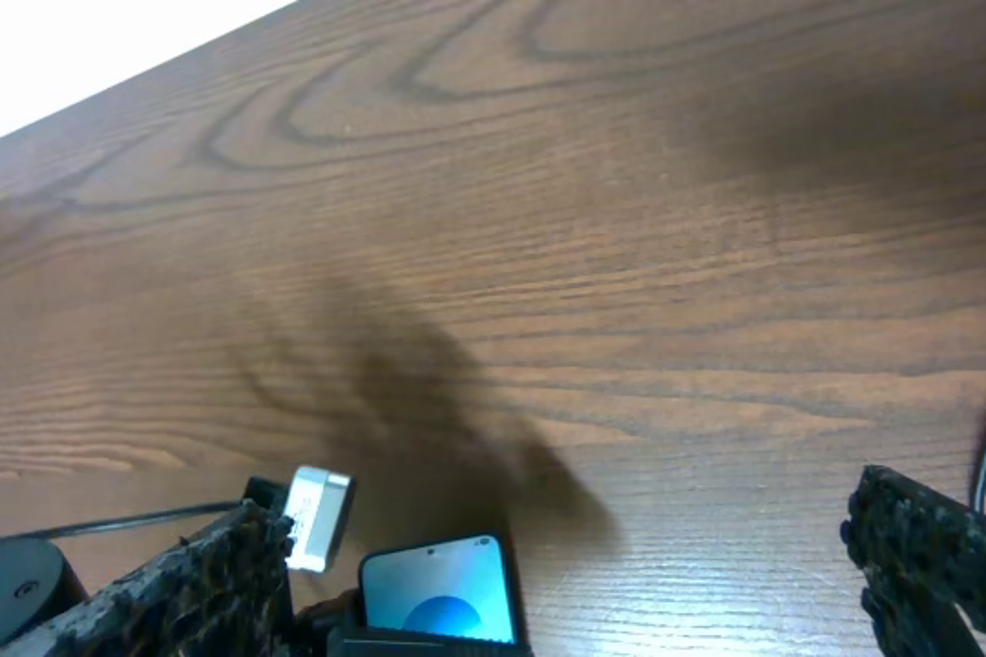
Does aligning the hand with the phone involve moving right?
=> no
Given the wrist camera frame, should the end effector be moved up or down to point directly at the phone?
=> down
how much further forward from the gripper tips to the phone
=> 0.153 m
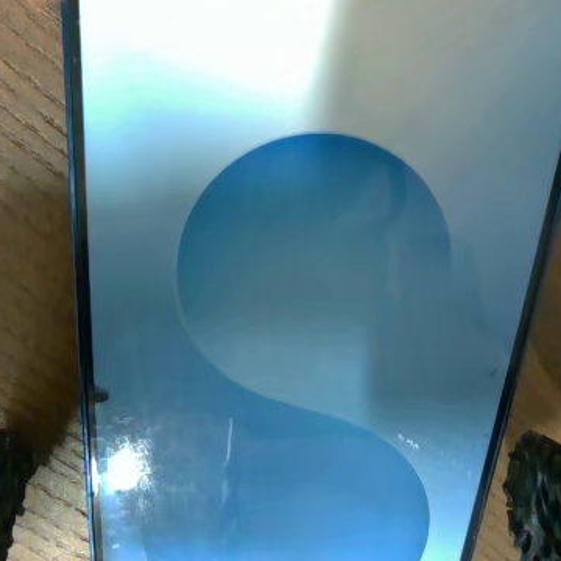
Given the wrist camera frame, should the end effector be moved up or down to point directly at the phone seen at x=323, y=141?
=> up
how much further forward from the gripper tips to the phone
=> 0.010 m
